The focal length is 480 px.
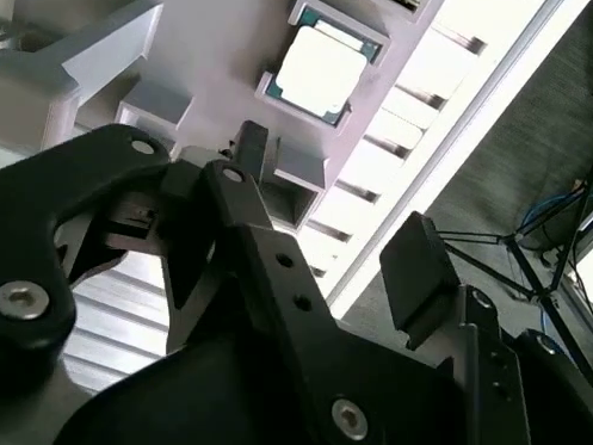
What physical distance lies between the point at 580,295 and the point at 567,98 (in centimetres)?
47.5

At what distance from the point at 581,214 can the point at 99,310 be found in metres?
1.06

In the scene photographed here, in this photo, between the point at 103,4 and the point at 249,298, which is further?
the point at 103,4

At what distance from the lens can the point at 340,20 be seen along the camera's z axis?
25.7cm

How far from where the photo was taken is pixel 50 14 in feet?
0.89

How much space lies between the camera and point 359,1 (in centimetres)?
26.2

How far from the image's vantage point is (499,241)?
4.072ft

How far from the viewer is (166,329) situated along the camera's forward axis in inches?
16.62

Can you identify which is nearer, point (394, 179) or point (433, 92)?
point (433, 92)

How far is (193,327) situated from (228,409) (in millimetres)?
36

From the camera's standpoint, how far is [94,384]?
1.531 ft

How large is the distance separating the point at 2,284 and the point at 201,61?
0.803 feet

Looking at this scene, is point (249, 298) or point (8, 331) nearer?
point (8, 331)

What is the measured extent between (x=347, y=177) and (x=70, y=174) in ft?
0.85

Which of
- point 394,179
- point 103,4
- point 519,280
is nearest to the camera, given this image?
point 103,4

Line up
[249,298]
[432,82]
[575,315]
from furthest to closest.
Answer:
[575,315], [432,82], [249,298]

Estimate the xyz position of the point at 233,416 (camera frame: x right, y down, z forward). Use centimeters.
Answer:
(-0.8, 2.6, 6.4)

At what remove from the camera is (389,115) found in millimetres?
306

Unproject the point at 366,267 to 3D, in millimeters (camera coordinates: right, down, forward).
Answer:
(56, 36, 375)

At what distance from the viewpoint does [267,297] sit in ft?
0.25

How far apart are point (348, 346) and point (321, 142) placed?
0.24 metres

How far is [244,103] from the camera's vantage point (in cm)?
29.6

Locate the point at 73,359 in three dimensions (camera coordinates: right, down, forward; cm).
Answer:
(-21.0, 12.9, 44.5)
